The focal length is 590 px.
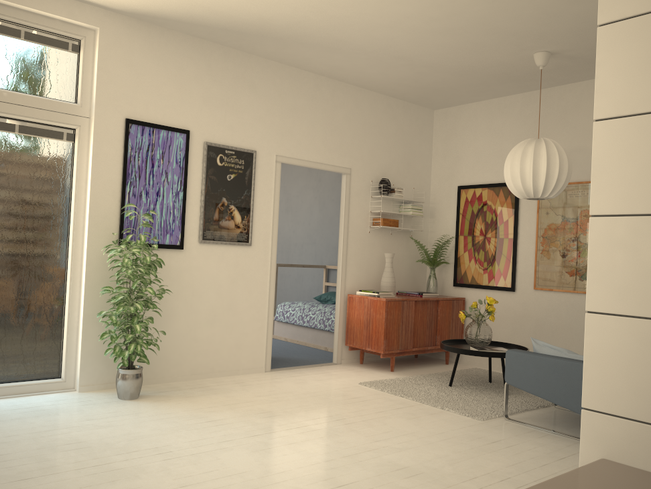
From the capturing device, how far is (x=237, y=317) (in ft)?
17.5

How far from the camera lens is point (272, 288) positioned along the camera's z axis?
219 inches

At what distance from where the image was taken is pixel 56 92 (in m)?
4.43

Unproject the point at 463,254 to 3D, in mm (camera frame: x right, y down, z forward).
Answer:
(1533, 112, 6605)

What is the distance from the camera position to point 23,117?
426 centimetres

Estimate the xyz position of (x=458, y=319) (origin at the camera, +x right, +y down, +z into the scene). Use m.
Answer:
(1.45, 0.82, 6.47)

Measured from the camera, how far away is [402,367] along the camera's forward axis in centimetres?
611

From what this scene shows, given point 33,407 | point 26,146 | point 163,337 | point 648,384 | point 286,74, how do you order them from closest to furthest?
point 648,384
point 33,407
point 26,146
point 163,337
point 286,74

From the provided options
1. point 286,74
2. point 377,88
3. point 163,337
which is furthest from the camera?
point 377,88

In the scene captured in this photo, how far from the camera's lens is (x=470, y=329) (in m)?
5.28

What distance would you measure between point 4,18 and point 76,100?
0.70 metres

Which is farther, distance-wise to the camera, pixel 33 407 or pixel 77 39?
pixel 77 39

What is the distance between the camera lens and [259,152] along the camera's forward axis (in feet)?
17.9

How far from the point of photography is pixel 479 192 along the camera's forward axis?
6485 mm

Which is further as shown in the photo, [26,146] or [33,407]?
[26,146]

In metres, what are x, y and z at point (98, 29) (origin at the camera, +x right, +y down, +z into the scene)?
(-1.72, -1.63, 4.51)

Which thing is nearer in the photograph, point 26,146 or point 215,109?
point 26,146

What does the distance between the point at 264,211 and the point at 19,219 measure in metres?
2.05

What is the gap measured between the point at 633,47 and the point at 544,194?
4.52 metres

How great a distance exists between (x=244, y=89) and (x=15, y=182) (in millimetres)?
2077

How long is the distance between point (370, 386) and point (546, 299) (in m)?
2.05

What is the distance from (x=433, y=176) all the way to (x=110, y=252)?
13.3 ft

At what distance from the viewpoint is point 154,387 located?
473 cm
